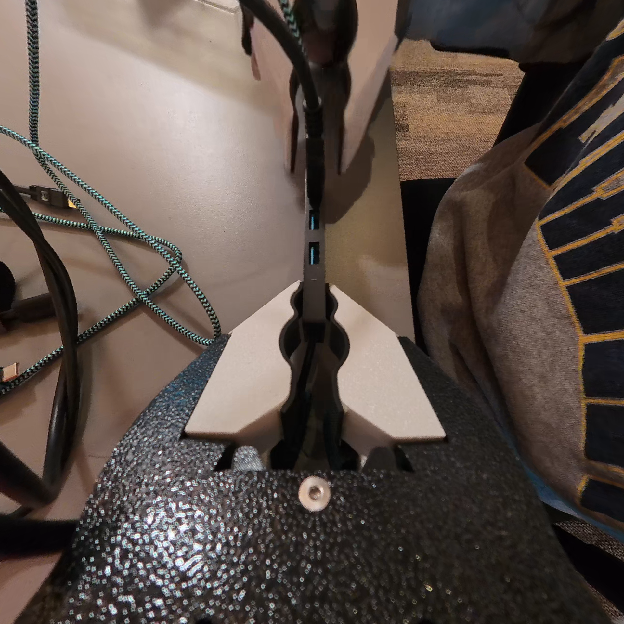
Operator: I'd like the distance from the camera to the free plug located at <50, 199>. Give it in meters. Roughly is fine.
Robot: 0.17
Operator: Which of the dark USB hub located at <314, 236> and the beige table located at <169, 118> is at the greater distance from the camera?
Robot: beige table
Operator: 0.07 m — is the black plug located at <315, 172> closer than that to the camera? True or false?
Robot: False
